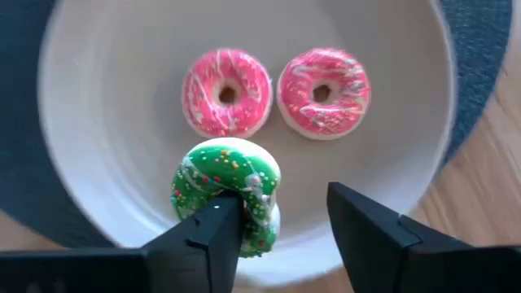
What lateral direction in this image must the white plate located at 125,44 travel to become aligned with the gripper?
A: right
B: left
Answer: A
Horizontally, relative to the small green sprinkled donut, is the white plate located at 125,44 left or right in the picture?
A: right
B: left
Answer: B
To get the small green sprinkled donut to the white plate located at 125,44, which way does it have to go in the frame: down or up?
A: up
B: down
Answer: A
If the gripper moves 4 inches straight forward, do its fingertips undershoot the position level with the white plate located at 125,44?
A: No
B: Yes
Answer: A
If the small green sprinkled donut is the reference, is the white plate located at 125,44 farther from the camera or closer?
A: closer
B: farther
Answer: B
